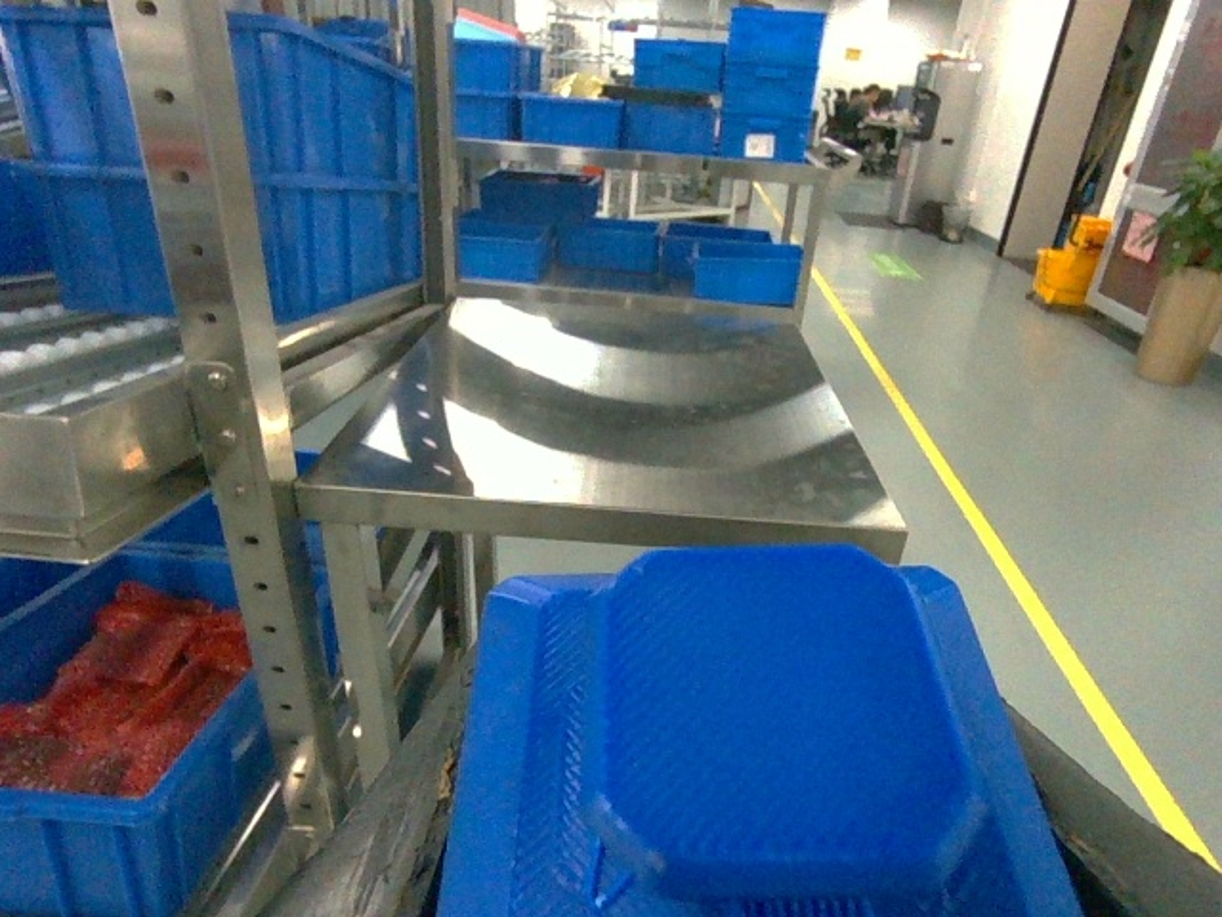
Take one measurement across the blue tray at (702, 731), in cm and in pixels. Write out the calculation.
True size ≈ 4.9 cm
Opposite edges: (466, 731), (1011, 731)
Size in pixels = 1011 - 466 = 545 px
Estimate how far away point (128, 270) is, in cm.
92.4
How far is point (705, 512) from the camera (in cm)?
68.6
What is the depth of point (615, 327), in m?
1.160
